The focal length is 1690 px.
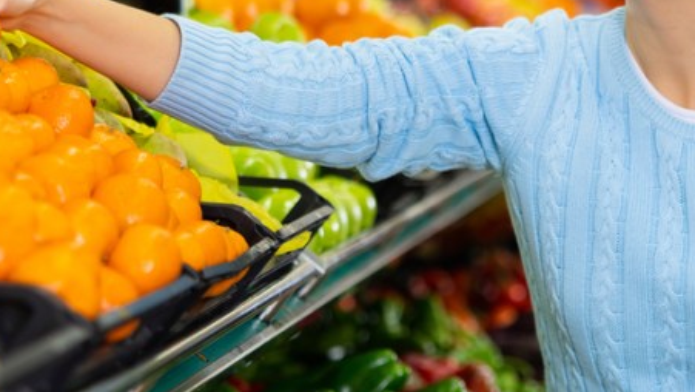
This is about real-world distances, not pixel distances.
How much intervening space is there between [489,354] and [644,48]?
174 cm

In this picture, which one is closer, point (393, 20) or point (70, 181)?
point (70, 181)

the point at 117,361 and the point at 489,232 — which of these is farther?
the point at 489,232

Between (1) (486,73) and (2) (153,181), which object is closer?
(2) (153,181)

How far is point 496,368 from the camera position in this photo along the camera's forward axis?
3539 mm

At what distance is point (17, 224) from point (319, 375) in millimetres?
1482

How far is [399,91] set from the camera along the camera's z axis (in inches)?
72.3

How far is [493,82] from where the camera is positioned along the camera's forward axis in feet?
6.20

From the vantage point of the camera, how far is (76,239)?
1.32 metres

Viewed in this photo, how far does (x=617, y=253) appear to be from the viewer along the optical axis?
1821mm

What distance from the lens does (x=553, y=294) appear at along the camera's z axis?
74.3 inches

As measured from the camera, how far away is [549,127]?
6.17 feet

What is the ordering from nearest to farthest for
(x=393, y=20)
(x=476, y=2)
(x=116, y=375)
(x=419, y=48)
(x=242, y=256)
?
(x=116, y=375) → (x=242, y=256) → (x=419, y=48) → (x=393, y=20) → (x=476, y=2)

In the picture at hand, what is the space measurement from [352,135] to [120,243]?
48 centimetres

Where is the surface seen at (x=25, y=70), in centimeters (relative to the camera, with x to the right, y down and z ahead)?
(-30, -12, 160)

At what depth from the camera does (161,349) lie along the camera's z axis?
4.41 feet

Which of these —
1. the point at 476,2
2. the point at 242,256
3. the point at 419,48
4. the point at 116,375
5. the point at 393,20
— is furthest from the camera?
the point at 476,2

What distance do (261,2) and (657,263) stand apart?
51.5 inches

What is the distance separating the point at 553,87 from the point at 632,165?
0.44ft

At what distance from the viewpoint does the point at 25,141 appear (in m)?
1.43

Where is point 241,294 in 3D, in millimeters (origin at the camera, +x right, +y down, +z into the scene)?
(-95, 88, 1542)

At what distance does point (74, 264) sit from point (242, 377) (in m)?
1.50

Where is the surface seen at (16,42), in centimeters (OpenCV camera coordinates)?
(-34, -16, 178)
